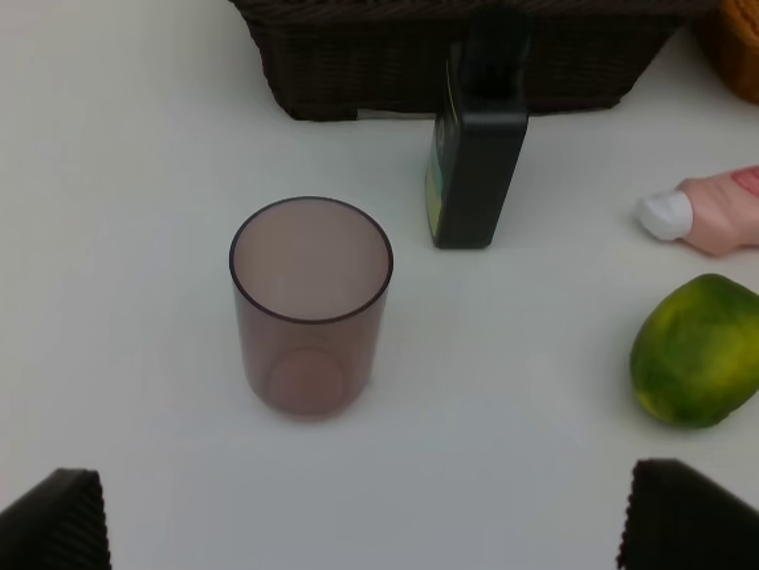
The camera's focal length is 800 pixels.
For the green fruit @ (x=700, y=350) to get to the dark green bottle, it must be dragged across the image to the left.
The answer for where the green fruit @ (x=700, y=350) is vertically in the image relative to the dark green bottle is down.
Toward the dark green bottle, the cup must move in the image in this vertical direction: up.
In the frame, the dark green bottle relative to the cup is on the right.
